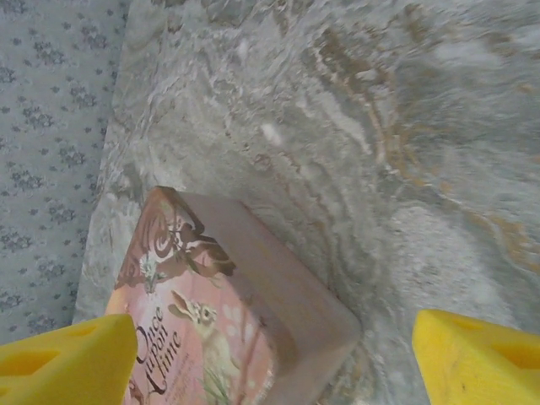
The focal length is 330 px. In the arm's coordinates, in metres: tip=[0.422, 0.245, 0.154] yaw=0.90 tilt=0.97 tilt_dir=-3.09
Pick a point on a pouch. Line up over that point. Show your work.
Pouch: pixel (211, 321)
Spot straight below the gripper: (437, 299)
Gap right in the picture: about -0.101 m
Gap up in the picture: about -0.010 m
Picture right, in the arm's axes = (cos(yaw), sin(yaw)) = (cos(0.90), sin(0.90)) = (0.622, 0.783)
Picture up, in the arm's axes = (-sin(yaw), cos(yaw)) = (-0.783, 0.622)
Move = gap right * picture right + gap up * picture up = -0.101 * (0.622, 0.783) + (-0.010) * (-0.783, 0.622) = (-0.055, -0.085) m
New position = tip + move = (0.422, 0.245) + (-0.055, -0.085) = (0.367, 0.160) m
Length of the move = sqrt((-0.055)^2 + (-0.085)^2) = 0.101 m
Lined up already (within 0.02 m)? 0.101 >= 0.02, so no
